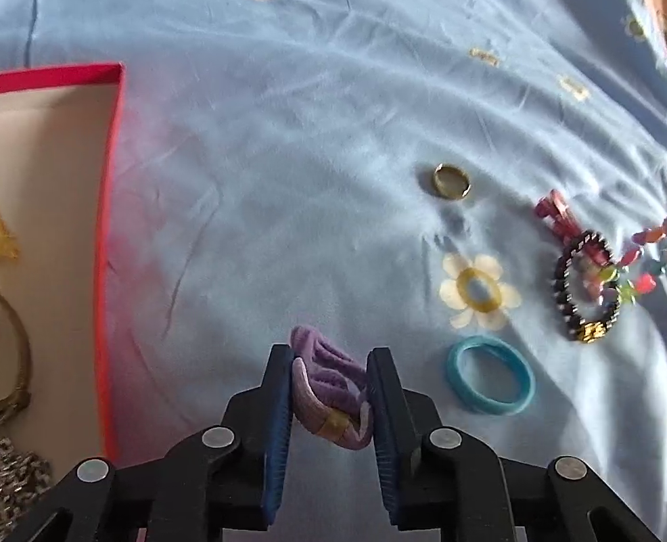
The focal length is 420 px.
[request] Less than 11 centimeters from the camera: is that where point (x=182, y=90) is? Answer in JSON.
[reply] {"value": false}
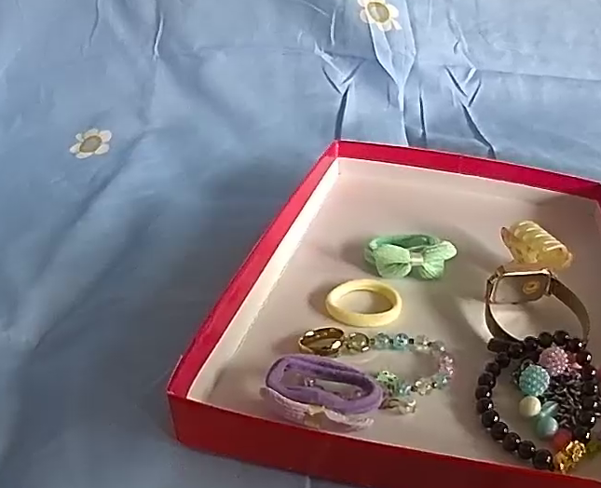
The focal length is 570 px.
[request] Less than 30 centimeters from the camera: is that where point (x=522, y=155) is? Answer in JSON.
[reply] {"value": false}
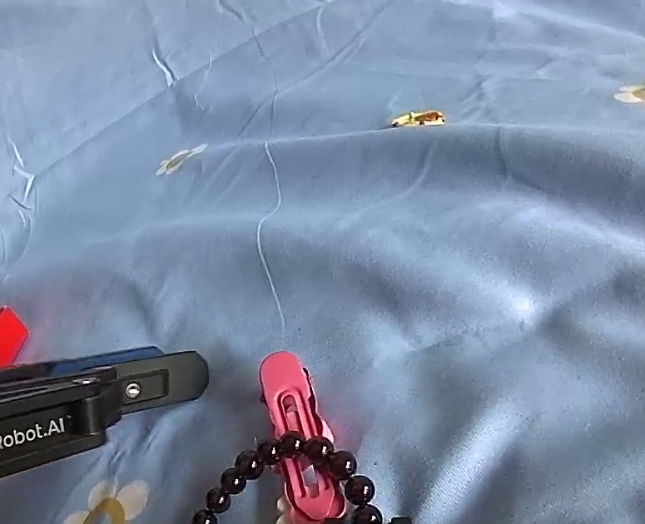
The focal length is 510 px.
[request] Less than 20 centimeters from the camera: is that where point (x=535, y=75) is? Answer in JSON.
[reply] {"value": false}
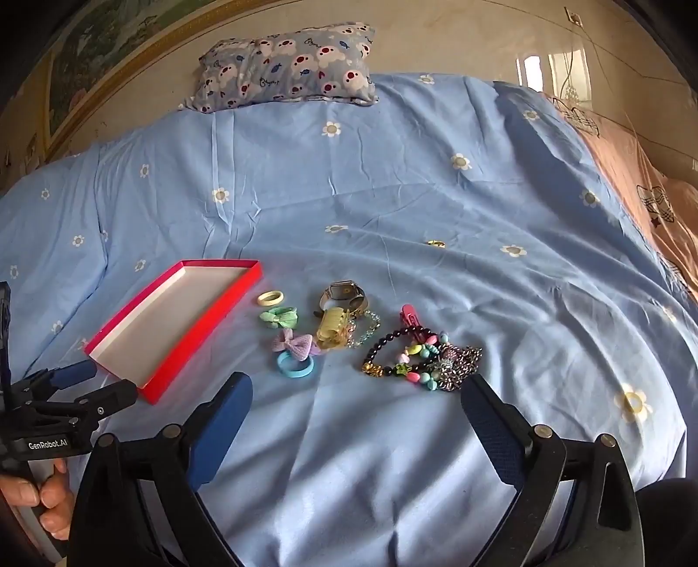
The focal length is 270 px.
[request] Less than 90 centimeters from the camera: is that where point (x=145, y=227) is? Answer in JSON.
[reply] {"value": true}
